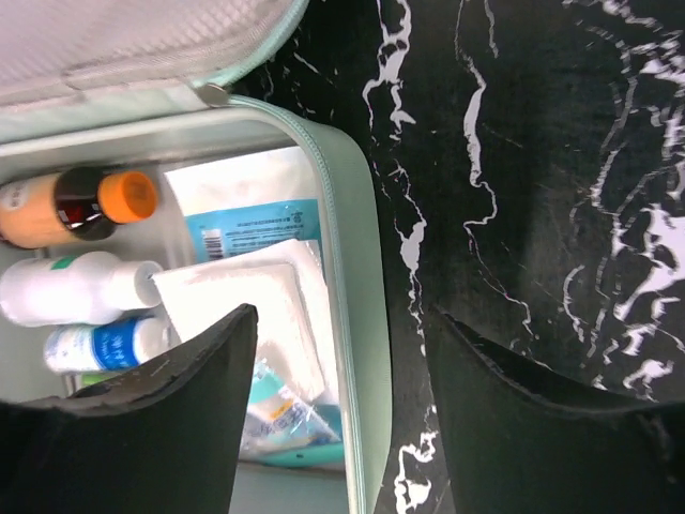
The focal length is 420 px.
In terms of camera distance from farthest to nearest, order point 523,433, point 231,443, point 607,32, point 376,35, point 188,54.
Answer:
1. point 376,35
2. point 607,32
3. point 188,54
4. point 231,443
5. point 523,433

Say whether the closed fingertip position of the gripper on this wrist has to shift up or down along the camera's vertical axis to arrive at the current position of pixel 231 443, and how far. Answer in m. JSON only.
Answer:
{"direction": "down", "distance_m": 0.031}

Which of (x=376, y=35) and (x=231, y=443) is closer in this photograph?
(x=231, y=443)

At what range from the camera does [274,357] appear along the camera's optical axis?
0.22 m

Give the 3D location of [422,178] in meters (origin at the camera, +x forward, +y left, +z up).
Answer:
(0.226, -0.041, 0.045)

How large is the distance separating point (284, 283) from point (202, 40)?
0.12 m

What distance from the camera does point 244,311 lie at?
0.13m

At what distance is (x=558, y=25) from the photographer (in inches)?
7.70

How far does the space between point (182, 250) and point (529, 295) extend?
0.20 metres

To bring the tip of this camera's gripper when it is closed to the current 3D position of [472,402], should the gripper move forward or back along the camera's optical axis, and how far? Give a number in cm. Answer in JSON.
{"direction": "back", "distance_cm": 5.4}

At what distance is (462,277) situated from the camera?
23.0cm

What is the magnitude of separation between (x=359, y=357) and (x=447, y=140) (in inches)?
4.75

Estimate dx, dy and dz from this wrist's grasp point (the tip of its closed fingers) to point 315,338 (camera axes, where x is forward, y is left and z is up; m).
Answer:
(0.067, 0.014, -0.020)

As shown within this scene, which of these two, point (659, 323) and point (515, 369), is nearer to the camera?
point (515, 369)

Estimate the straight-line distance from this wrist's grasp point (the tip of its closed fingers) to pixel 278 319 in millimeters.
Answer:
77

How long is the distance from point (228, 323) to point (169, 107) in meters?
0.10

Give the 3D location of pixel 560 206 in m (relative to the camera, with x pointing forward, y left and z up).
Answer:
(0.210, -0.107, 0.028)

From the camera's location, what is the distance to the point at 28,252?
0.27m

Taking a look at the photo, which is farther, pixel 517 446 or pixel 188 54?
pixel 188 54

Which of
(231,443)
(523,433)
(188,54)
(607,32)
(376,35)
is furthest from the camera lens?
(376,35)

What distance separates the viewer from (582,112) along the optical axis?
20.0 cm

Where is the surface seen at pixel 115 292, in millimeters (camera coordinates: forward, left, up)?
(257, 143, -19)

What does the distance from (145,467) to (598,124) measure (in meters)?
0.23

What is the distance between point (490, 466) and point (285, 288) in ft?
0.49

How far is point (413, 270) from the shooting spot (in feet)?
0.78

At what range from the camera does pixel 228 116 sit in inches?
6.36

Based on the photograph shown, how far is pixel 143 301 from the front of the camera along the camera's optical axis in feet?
0.83
